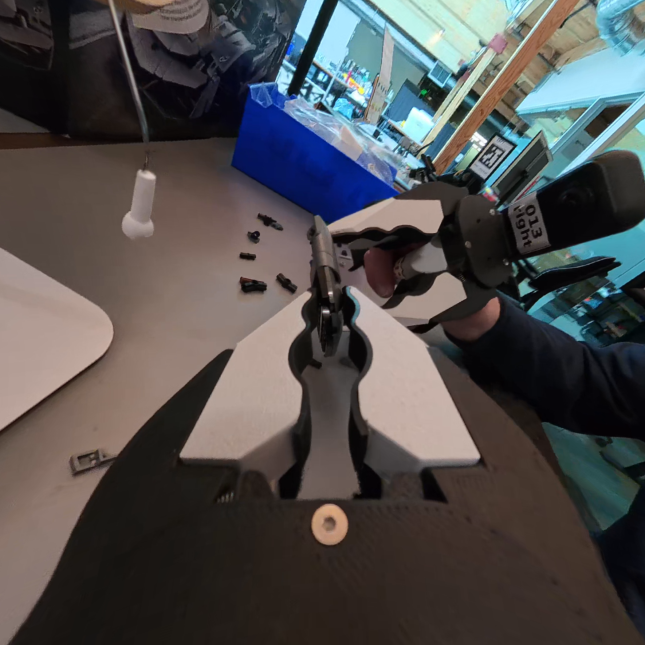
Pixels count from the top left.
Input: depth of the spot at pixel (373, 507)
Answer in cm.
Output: 5.1 centimeters
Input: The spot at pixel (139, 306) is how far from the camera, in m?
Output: 0.204 meters
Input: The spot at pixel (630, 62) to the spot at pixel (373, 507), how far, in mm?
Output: 5850 millimeters
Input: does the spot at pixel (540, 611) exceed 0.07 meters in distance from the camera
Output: no
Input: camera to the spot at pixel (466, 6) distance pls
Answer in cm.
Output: 462.8 centimeters
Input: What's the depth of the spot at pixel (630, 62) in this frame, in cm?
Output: 334.4 centimeters
